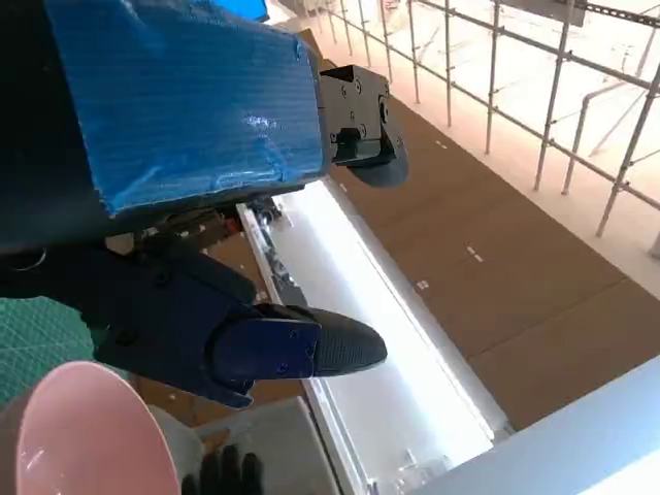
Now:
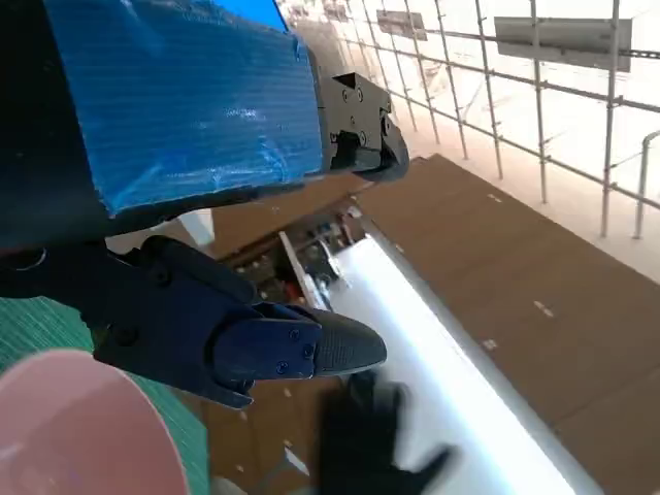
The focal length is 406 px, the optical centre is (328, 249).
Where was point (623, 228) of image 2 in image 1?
[554, 183]
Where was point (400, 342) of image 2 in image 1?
[336, 278]
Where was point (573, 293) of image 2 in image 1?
[503, 241]
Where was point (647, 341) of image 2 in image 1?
[559, 287]
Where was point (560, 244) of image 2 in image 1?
[496, 194]
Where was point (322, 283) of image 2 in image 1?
[264, 218]
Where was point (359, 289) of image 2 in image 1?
[301, 227]
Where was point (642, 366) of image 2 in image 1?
[552, 309]
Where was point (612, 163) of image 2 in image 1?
[553, 119]
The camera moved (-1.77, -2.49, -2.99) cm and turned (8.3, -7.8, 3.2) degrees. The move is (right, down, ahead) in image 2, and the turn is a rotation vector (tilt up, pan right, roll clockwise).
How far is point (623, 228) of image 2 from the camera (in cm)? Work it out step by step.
Match in image 1: (554, 183)
Lens distortion: small
With the camera's turn undone = (554, 183) rotated by (-8.3, 7.8, -3.2) degrees = (626, 224)
Shift in y = 224 - 228 = -4 px, too small to triangulate
Depth ≈ 265.5 cm
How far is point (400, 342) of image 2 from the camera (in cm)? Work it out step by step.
Match in image 1: (336, 278)
Lens distortion: small
With the camera's turn undone = (336, 278) rotated by (-8.3, 7.8, -3.2) degrees = (396, 337)
Shift in y = 337 - 342 = -5 px, too small to triangulate
Depth ≈ 254.4 cm
